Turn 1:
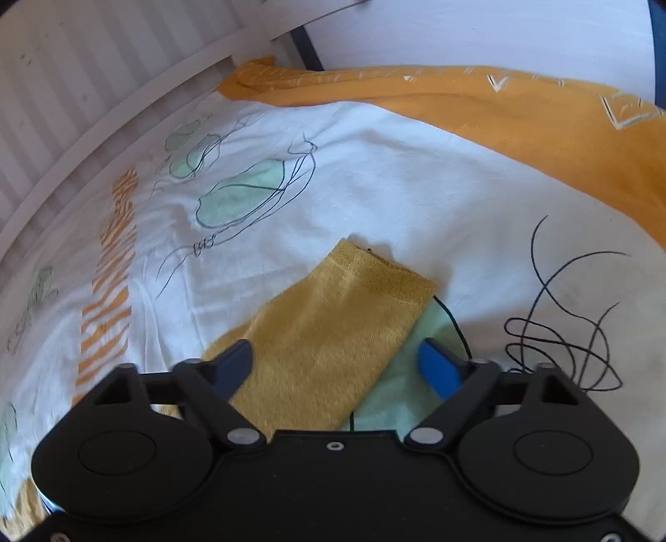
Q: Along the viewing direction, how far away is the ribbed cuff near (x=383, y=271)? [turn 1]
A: 16.6 cm
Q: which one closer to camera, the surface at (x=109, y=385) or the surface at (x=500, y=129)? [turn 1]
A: the surface at (x=109, y=385)
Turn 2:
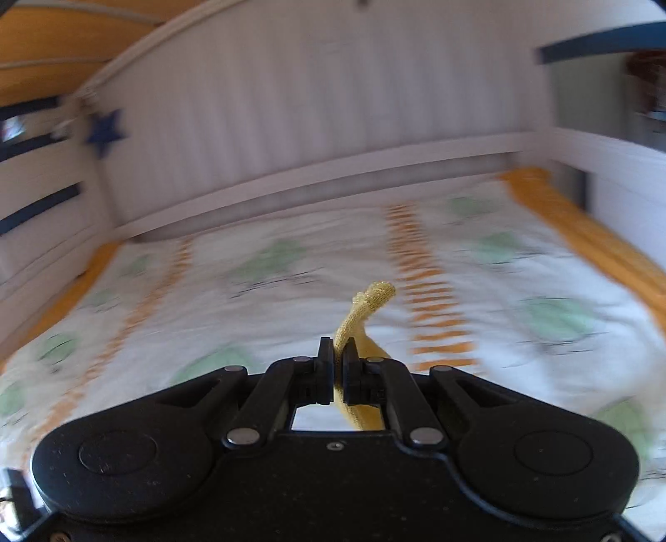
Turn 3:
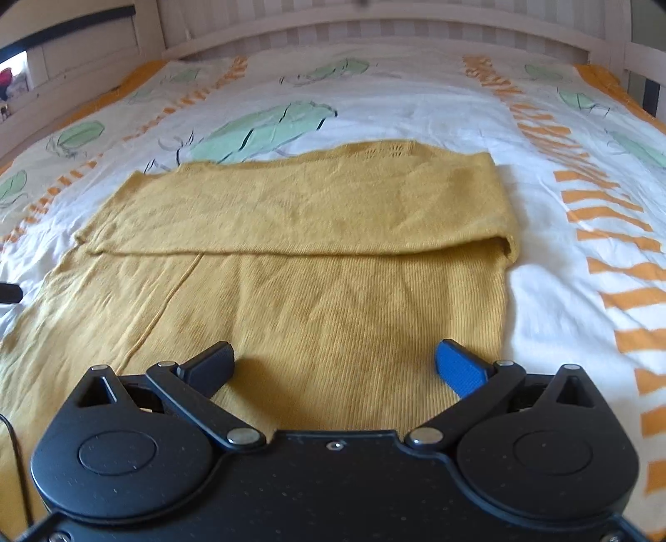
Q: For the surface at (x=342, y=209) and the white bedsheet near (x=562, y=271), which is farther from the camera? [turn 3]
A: the surface at (x=342, y=209)
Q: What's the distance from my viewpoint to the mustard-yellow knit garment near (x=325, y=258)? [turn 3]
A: 17.4 cm
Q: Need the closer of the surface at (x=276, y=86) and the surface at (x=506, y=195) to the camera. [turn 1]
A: the surface at (x=506, y=195)
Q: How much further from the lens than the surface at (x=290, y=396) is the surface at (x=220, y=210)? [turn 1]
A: 16.7 cm
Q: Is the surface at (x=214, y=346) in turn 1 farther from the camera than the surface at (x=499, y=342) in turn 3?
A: yes
